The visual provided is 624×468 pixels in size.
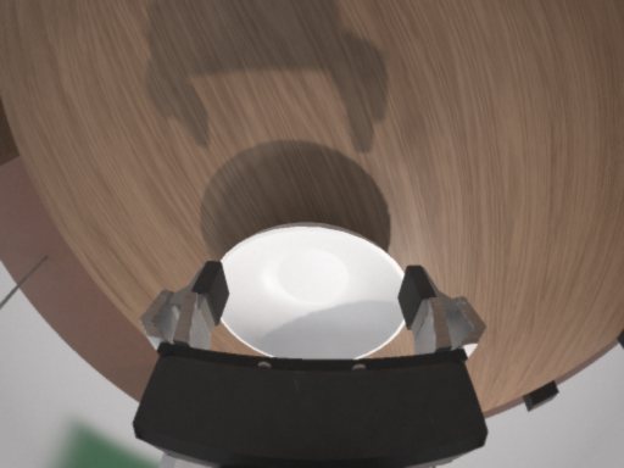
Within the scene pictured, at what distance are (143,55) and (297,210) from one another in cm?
19.0

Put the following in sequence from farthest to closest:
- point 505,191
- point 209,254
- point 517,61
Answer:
point 209,254, point 505,191, point 517,61

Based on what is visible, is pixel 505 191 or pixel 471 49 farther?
pixel 505 191

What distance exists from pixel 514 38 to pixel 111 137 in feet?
1.18

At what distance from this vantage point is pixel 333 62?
14.8 cm

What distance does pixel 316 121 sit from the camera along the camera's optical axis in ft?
0.56

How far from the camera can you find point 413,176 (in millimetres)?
186

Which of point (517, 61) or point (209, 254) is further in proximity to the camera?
point (209, 254)

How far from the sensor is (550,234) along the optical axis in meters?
0.20

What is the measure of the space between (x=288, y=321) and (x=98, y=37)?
1.137 feet

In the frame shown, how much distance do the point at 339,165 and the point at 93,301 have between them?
242.0cm

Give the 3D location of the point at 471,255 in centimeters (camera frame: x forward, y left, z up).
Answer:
(22.1, -15.7, -2.1)

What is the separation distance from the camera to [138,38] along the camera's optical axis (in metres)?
0.13

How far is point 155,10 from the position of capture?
121 mm

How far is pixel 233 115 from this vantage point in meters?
0.17

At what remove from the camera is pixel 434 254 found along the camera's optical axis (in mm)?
223

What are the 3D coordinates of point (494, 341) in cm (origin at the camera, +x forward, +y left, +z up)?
(30.0, -27.7, -16.4)
